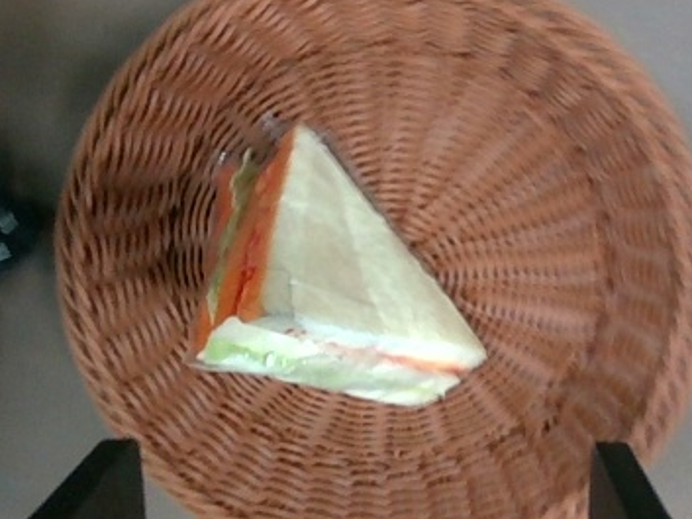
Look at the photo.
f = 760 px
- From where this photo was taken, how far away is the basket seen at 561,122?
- approximately 0.343 metres
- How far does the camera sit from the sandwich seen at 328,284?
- approximately 0.296 metres
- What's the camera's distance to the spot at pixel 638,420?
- approximately 0.337 metres
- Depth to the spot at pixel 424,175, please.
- approximately 0.360 metres
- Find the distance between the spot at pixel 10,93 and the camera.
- approximately 0.397 metres
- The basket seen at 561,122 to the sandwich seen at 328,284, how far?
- approximately 0.138 metres
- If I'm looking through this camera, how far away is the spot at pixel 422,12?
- approximately 0.319 metres
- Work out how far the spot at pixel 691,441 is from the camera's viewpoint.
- approximately 0.390 metres
